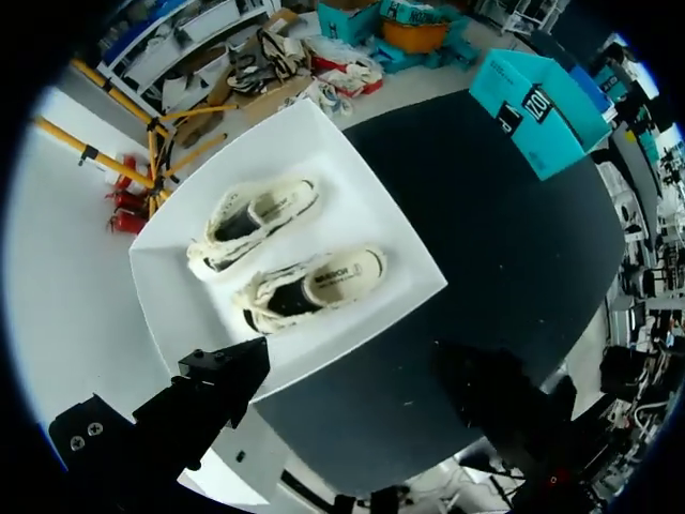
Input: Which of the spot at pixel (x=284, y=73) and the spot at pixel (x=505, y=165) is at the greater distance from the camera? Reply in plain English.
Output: Out of the spot at pixel (x=284, y=73) and the spot at pixel (x=505, y=165), the one further from the camera is the spot at pixel (x=284, y=73).
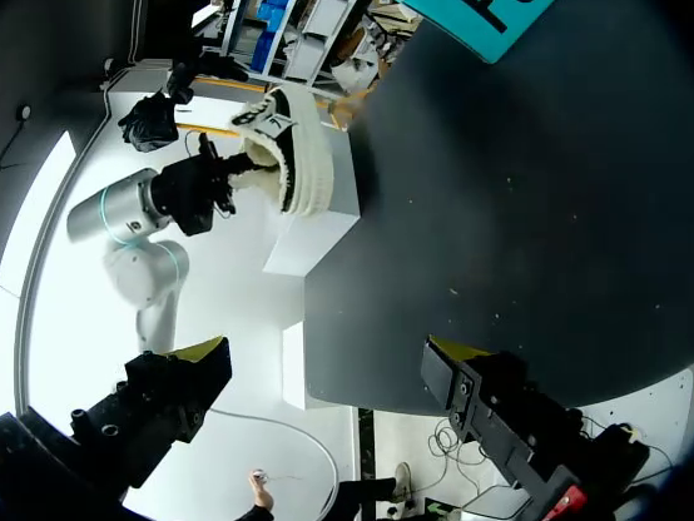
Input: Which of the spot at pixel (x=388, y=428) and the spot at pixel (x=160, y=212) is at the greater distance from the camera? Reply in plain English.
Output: Out of the spot at pixel (x=388, y=428) and the spot at pixel (x=160, y=212), the one further from the camera is the spot at pixel (x=388, y=428).
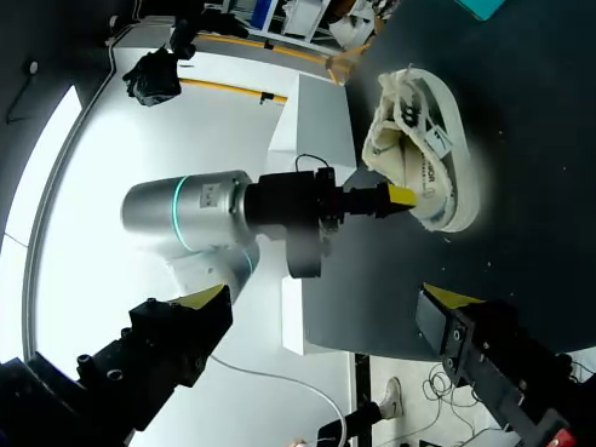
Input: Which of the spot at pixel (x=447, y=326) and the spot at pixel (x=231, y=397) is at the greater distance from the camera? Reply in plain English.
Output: Out of the spot at pixel (x=447, y=326) and the spot at pixel (x=231, y=397), the one further from the camera is the spot at pixel (x=231, y=397).
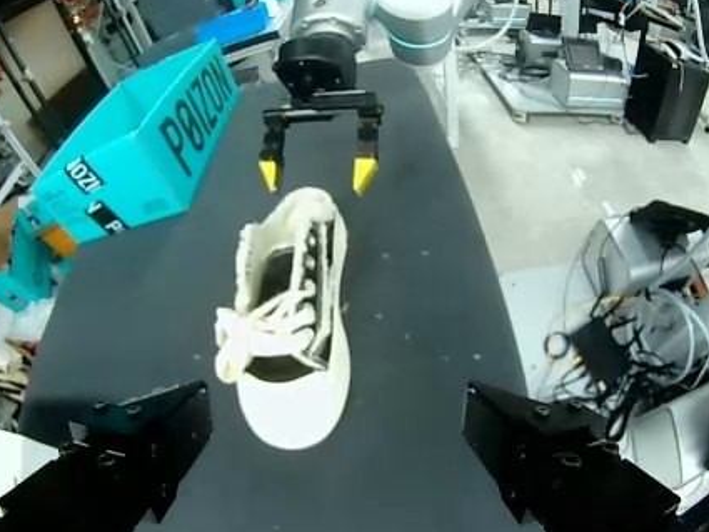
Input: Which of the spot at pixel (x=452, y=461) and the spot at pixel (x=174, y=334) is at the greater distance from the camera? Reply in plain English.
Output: Out of the spot at pixel (x=452, y=461) and the spot at pixel (x=174, y=334), the one further from the camera is the spot at pixel (x=174, y=334).
